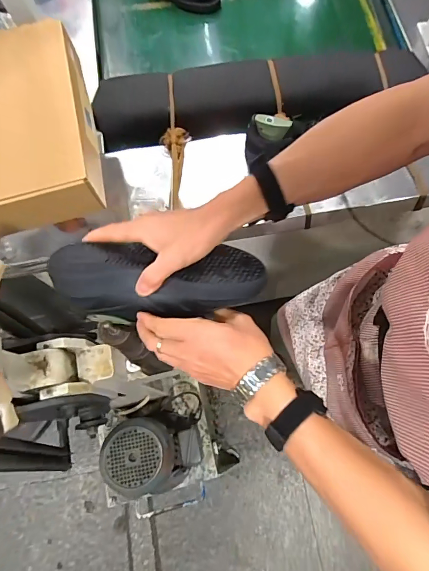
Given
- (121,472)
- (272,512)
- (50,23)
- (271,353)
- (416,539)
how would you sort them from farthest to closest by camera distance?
(272,512), (121,472), (50,23), (271,353), (416,539)

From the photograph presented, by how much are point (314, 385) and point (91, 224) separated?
1.821 feet

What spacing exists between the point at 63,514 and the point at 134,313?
1109mm

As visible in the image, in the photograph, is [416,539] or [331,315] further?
[331,315]

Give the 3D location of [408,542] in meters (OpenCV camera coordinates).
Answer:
(0.150, 0.198, 0.267)

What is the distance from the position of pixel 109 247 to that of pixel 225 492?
105.2 centimetres

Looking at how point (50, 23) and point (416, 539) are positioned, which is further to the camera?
point (50, 23)

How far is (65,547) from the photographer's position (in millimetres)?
1166

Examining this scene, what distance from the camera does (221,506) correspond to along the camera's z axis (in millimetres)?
1178

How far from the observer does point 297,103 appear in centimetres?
85.3

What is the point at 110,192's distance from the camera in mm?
802

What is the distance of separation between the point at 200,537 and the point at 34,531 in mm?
525

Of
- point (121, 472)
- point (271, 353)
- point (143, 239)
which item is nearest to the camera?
point (271, 353)

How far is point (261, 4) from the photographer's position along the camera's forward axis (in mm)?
1032

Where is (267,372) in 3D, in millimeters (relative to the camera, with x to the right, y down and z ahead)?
(55, 88, 367)

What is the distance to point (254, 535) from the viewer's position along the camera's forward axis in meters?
1.127

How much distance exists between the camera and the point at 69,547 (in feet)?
3.826

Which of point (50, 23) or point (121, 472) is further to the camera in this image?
point (121, 472)

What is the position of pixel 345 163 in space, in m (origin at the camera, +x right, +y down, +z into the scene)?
(0.136, -0.124, 0.376)

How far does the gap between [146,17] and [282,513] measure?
1.483 meters

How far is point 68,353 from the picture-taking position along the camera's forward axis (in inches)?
25.62

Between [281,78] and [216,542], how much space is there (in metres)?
1.312

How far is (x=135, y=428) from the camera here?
0.852 meters
